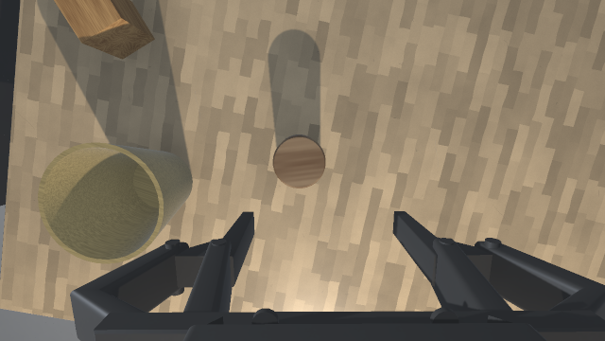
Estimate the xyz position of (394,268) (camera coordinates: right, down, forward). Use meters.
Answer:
(0.092, 0.098, 0.301)

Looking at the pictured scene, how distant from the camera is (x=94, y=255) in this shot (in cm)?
20.4

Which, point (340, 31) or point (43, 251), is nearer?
point (340, 31)

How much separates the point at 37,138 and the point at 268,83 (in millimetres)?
219

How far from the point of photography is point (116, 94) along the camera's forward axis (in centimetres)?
27.4

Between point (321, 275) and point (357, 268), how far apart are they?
0.036 metres

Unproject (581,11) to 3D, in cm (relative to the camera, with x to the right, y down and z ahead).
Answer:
(25.1, -14.2, 27.1)

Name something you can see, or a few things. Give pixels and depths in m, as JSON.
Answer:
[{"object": "cup", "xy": [111, 199], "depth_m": 0.252}, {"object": "cylinder", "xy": [299, 161], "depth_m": 0.231}, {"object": "block", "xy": [107, 25], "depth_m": 0.217}]

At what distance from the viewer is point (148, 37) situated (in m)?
0.260

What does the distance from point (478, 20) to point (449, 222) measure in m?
0.187

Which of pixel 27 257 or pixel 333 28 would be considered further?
pixel 27 257

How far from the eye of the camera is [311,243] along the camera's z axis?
29.7cm

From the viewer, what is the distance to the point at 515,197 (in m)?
0.294

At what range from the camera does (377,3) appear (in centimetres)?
26.7

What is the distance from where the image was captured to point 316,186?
11.37 inches

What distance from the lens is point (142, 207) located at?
27.5cm

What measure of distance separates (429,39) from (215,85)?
198 millimetres
